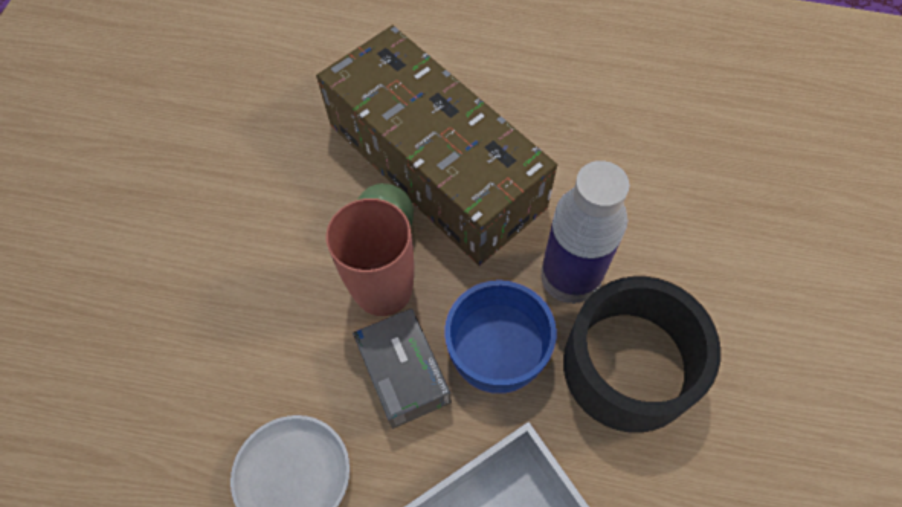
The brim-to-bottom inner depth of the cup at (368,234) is 78 mm.
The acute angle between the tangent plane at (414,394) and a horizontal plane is 0 degrees.
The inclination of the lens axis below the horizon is 62 degrees.
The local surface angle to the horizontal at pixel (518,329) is 0 degrees.
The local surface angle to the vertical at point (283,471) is 90 degrees.
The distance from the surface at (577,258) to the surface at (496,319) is 81 mm.
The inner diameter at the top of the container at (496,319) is 66 mm.
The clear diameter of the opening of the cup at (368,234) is 49 mm.
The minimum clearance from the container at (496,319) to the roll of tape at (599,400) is 9 mm.
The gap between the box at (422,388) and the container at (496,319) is 9 mm.
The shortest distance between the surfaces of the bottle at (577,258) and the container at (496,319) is 20 mm.
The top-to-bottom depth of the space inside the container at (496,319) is 28 mm.
